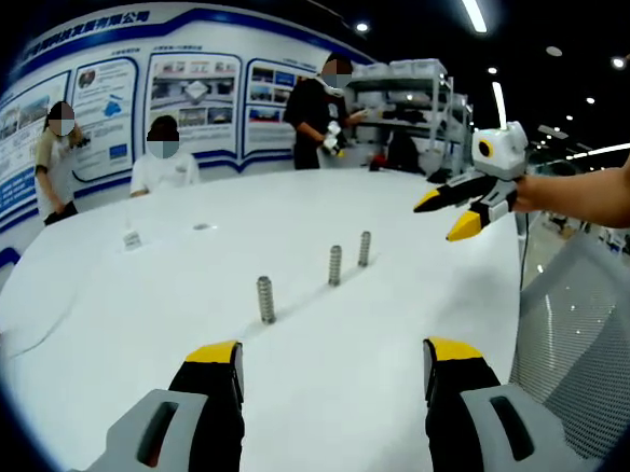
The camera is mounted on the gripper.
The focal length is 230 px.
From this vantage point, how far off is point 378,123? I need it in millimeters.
2278 millimeters
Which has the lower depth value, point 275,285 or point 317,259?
point 275,285
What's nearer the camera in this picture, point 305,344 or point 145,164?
point 305,344
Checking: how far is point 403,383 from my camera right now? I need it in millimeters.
170 millimeters
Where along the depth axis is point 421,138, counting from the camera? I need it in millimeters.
2172 millimeters
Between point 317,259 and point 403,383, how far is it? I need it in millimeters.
248 millimeters
